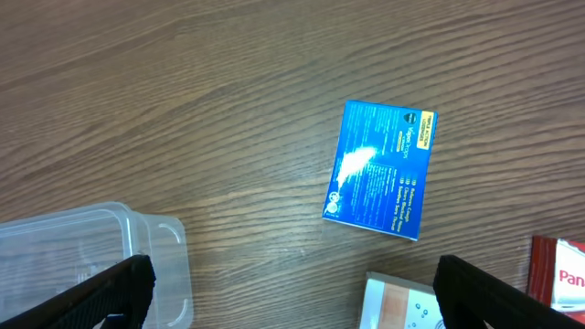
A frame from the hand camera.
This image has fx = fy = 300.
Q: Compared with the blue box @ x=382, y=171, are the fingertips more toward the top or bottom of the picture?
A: Bottom.
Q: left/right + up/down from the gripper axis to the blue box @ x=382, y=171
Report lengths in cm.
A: right by 8.1 / down by 4.4
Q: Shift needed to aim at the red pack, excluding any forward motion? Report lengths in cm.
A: right by 20.3 / down by 9.8
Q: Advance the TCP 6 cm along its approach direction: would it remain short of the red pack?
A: Yes.
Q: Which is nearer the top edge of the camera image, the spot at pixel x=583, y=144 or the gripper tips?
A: The spot at pixel x=583, y=144.
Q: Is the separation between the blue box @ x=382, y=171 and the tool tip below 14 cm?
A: No.
